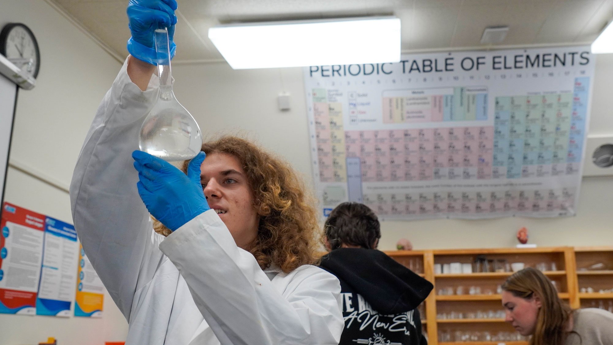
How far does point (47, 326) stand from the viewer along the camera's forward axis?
2936 mm

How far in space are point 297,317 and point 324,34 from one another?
262 centimetres

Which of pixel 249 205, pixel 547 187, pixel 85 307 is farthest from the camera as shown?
pixel 547 187

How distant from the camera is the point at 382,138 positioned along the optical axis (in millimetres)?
4141

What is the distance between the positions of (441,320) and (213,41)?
105 inches

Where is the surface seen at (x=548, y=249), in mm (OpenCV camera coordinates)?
(1896, 604, 4148)

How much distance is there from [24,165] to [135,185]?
2.06m

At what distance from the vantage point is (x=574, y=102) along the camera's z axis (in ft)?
12.9

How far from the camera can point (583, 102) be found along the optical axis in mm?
3936

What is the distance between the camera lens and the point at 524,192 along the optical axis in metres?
4.25

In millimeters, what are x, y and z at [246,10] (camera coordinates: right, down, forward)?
(-378, -1017, 3322)

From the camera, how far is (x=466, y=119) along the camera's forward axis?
4027 mm

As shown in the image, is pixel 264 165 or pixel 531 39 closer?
pixel 264 165

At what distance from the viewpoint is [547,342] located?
7.89 ft

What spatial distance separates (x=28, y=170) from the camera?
112 inches

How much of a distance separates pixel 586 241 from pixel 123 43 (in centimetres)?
396

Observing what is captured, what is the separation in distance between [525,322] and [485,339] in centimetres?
170

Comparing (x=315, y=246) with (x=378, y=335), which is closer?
(x=315, y=246)

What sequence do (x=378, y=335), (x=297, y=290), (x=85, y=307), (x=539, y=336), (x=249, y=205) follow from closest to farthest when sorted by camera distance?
(x=297, y=290) → (x=249, y=205) → (x=378, y=335) → (x=539, y=336) → (x=85, y=307)

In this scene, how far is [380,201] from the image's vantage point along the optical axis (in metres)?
4.36

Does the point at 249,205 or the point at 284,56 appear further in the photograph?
the point at 284,56

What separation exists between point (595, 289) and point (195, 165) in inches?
164

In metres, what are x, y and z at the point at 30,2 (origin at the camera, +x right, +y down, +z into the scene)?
(-1.56, -0.96, 2.99)
